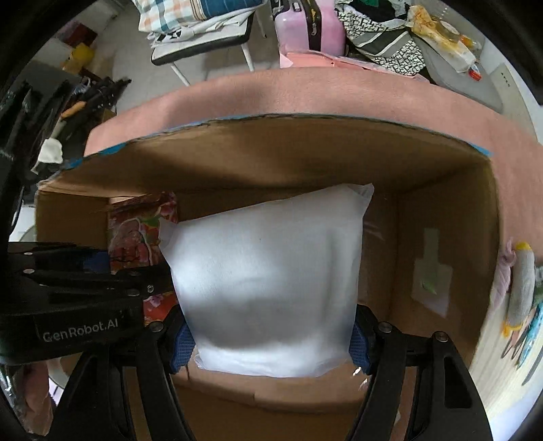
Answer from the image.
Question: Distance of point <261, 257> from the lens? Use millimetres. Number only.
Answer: 95

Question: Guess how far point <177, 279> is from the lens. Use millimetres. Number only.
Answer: 95

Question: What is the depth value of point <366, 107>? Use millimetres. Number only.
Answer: 153

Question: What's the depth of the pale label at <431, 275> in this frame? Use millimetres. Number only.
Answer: 99

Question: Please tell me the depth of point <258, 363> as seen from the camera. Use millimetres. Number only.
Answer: 92

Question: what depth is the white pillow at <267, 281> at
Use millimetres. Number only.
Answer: 93

